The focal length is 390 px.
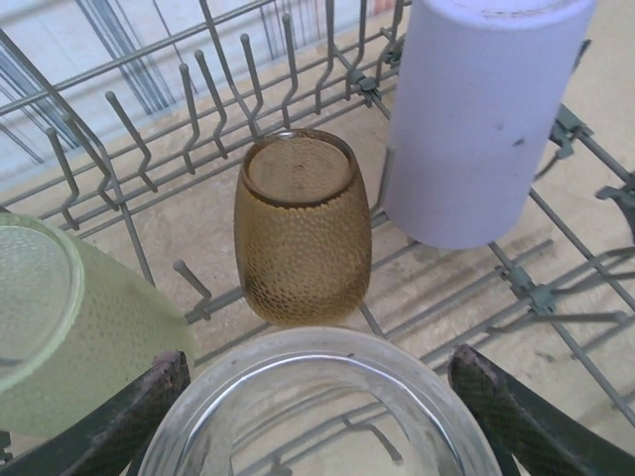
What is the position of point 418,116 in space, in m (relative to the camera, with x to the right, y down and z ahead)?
(0.045, -0.052, 0.167)

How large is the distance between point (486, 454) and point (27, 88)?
392 millimetres

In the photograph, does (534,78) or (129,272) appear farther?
(129,272)

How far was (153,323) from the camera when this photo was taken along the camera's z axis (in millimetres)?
167

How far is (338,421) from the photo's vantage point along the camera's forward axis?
0.233m

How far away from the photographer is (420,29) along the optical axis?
0.142 meters

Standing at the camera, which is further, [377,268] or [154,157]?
[154,157]

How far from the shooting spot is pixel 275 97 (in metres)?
0.352

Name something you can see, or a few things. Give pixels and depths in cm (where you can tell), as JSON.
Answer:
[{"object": "pale yellow-green translucent tumbler", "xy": [61, 326], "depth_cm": 11.5}, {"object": "lavender plastic tumbler", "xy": [476, 130], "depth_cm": 15.4}, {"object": "clear plastic tumbler", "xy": [248, 396]}]

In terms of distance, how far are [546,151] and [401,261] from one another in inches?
5.98

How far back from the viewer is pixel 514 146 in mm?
159

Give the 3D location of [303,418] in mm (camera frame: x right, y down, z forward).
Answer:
(-6, 112, 235)

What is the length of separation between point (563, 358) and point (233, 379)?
23.5cm

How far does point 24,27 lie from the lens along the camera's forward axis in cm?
28.0

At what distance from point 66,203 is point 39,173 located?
0.088 metres

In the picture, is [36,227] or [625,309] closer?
[36,227]

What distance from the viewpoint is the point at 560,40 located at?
4.93 inches

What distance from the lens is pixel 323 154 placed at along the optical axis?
16.4cm
